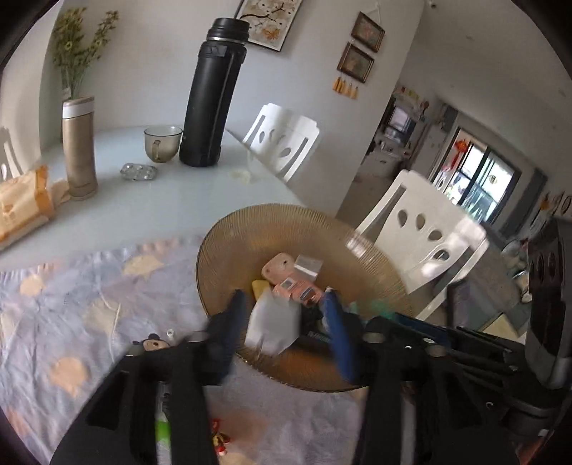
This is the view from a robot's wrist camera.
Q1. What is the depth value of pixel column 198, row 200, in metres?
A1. 0.403

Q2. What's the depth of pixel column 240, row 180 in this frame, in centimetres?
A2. 51.4

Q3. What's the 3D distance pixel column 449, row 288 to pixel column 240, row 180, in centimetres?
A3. 47.7

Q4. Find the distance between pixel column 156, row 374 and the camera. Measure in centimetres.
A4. 6.3

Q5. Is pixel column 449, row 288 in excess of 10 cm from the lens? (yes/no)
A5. yes

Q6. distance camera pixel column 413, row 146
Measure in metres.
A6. 4.008

